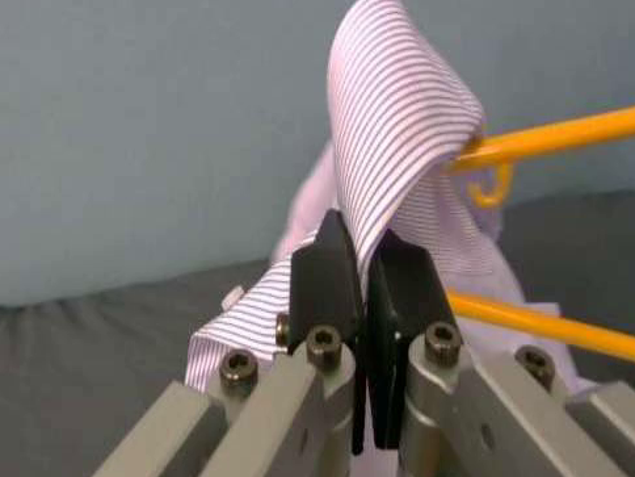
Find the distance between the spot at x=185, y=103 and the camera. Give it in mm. Maybe 481 mm.
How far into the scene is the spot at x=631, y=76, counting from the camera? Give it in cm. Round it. 53 cm from the camera.
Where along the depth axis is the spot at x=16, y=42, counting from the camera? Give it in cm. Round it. About 42 cm from the camera.
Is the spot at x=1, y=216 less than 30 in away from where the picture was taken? yes
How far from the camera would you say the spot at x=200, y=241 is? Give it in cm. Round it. Its depth is about 59 cm.
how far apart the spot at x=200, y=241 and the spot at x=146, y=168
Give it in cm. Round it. Roughly 11 cm in a straight line.
